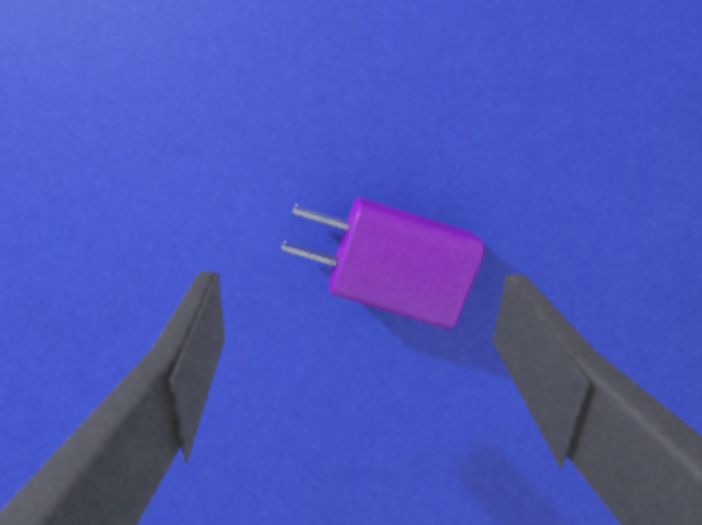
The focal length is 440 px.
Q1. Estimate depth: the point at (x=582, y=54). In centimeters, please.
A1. About 14.1 centimeters.

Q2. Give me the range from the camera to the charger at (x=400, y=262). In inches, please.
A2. Estimated at 5.4 inches.

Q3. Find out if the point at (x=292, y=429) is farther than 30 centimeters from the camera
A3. No

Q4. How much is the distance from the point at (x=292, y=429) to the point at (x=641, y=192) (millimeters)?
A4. The distance is about 152 millimeters.

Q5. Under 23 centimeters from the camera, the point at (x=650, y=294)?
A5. Yes

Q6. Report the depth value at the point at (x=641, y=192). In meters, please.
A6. The camera is 0.157 meters from the point at (x=641, y=192).

